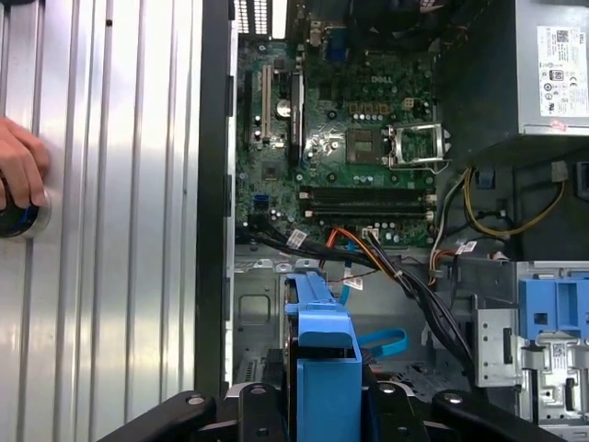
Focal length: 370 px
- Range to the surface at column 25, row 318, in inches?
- 16.5 in.
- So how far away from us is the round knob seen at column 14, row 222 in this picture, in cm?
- 39.2 cm.
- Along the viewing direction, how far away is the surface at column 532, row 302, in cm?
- 27.9 cm.
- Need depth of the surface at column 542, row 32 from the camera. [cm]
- 30.5 cm.
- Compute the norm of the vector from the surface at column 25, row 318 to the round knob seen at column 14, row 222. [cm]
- 11.5 cm.
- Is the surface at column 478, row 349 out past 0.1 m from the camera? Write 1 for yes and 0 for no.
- 1
